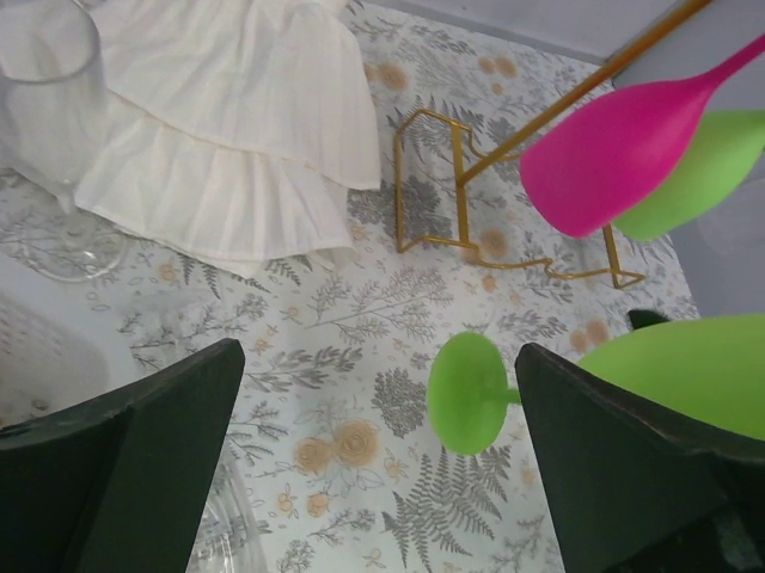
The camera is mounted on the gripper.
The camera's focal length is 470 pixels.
To slide the white pleated cloth located at (x=243, y=136) away from the centre of the photo, which side of it should you push on, left or right?
Answer:
Right.
Would the centre of the photo get closer to the white pleated cloth located at (x=243, y=136) if the white pleated cloth located at (x=243, y=136) were nudged slightly leftward?
Answer:
No.
